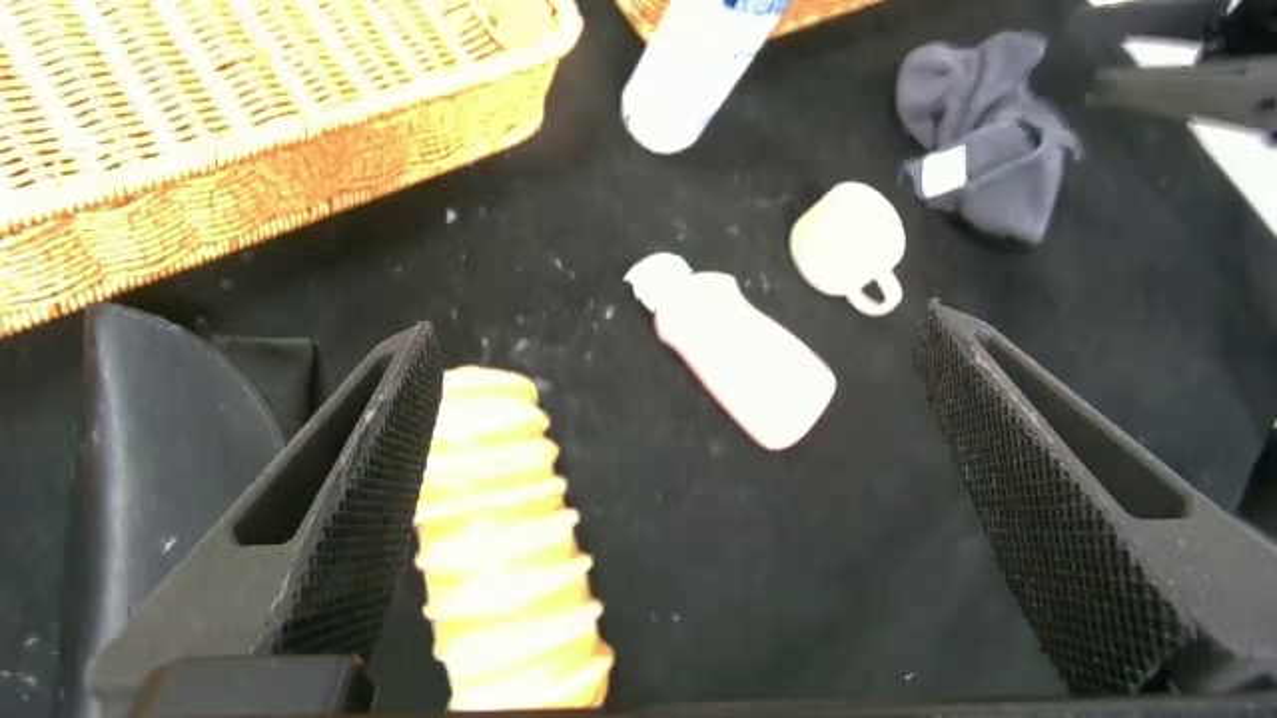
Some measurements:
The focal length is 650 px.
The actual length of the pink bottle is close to 11.7 centimetres.
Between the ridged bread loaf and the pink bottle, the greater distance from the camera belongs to the pink bottle.
